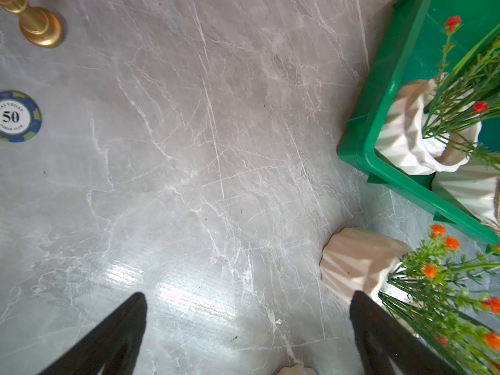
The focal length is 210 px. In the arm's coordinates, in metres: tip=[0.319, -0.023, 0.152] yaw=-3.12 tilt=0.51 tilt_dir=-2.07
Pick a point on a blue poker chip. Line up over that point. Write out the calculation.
Blue poker chip: at (12, 117)
Where the gripper would land: (216, 230)
Error right in the image ≈ -0.173 m
Error up in the image ≈ 0.102 m
Image right, in the arm's axes = (cos(yaw), sin(yaw)) = (cos(-3.12), sin(-3.12)) = (-1.000, -0.022)
Image up, in the arm's axes = (-sin(yaw), cos(yaw)) = (0.022, -1.000)
Move = error right × image right + error up × image up = -0.173 × (-1.000, -0.022) + 0.102 × (0.022, -1.000) = (0.175, -0.098) m
New position = tip + move = (0.319, -0.023) + (0.175, -0.098) = (0.494, -0.121) m
Distance to move = √(0.175² + (-0.098)²) = 0.201 m
Lined up to begin with (within 0.02 m)? 0.201 ≥ 0.02, so no
